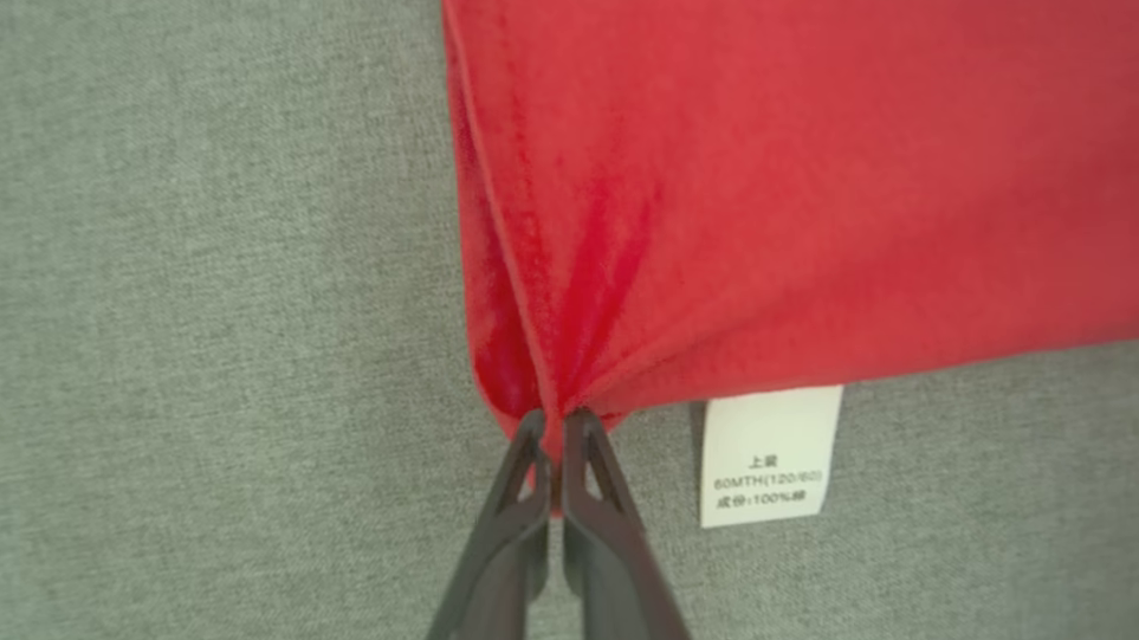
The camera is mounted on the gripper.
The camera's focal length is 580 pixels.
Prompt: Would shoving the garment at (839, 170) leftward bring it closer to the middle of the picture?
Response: yes

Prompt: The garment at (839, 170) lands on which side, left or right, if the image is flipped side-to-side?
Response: left

